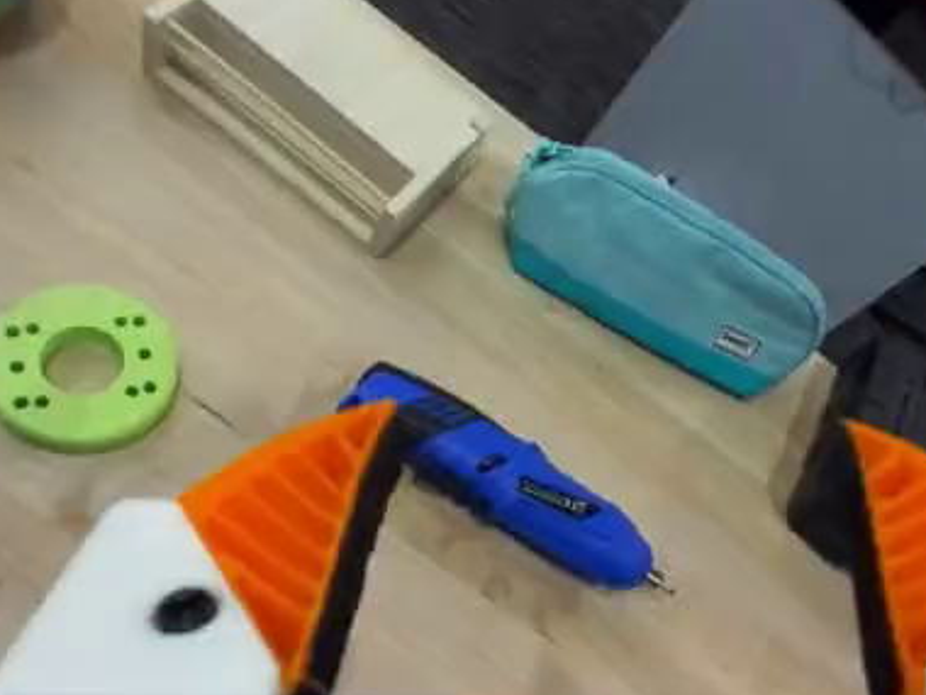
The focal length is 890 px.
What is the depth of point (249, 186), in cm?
55.7
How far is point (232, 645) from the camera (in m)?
0.11
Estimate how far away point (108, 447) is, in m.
0.46
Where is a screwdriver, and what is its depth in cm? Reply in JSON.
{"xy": [503, 496], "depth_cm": 50.6}
